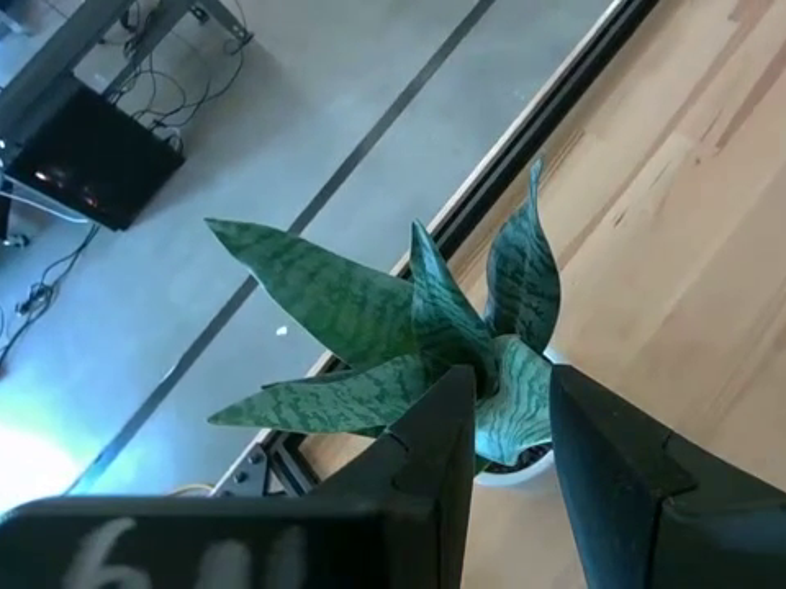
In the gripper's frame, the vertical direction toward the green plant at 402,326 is down.
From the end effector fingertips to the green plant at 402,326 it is 0.156m.
